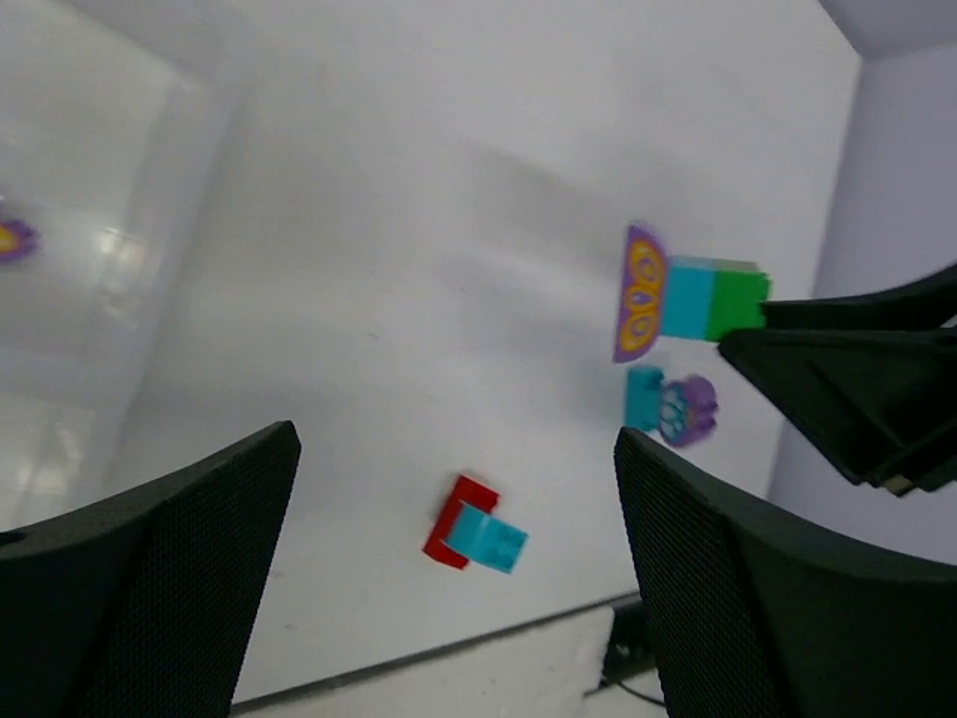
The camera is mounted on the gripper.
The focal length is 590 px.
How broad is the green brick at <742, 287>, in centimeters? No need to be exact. 2
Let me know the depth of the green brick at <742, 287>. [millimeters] 245
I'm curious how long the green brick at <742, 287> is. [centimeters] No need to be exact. 3
